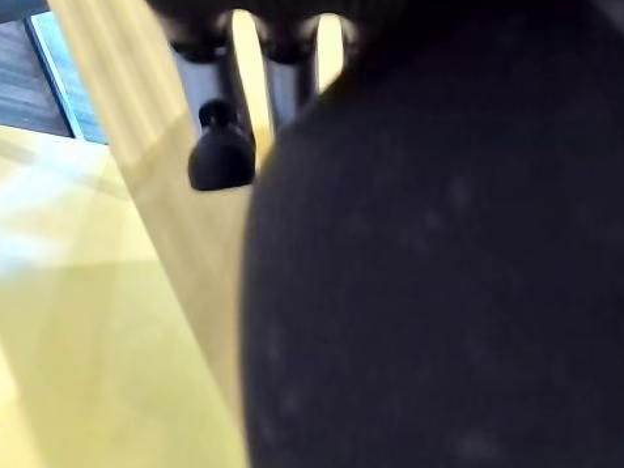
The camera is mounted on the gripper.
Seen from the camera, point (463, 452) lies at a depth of 0.05 m.
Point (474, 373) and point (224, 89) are 0.10 m apart.
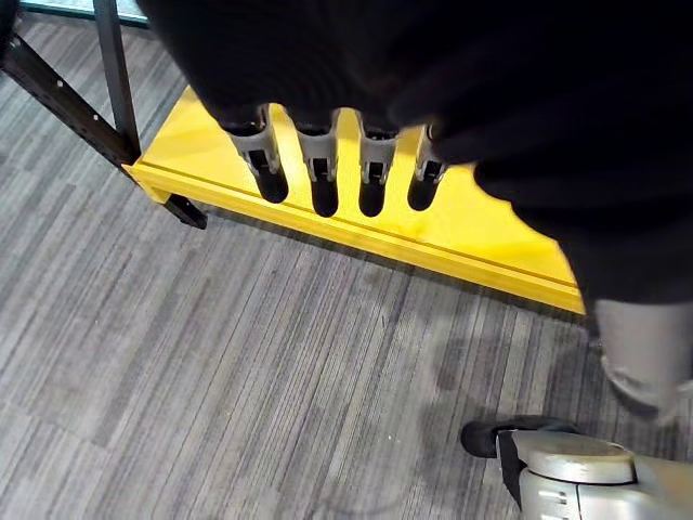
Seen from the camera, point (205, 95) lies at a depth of 0.07 m.
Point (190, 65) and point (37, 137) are 1.10 m apart.
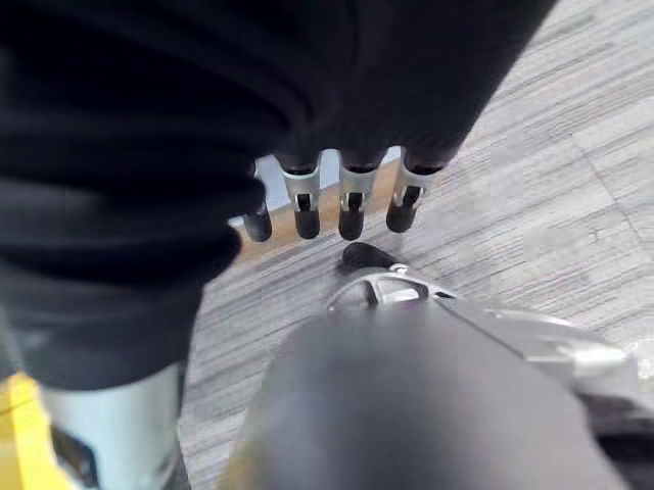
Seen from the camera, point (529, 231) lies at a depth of 0.51 m.
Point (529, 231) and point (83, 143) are 0.60 m apart.
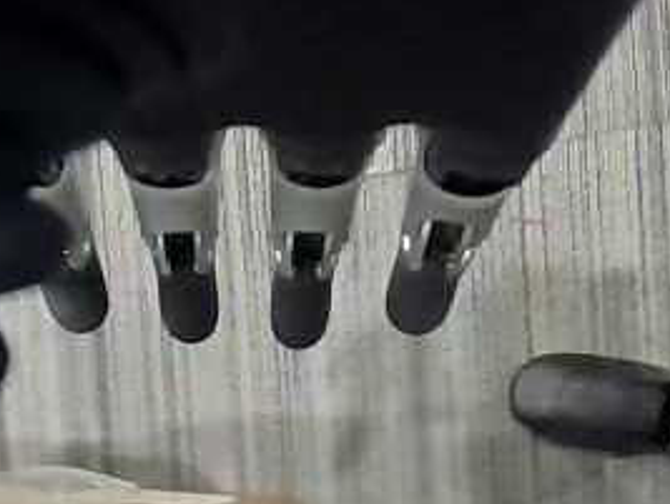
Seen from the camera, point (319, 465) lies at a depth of 0.65 m.
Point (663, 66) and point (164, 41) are 0.61 m apart.
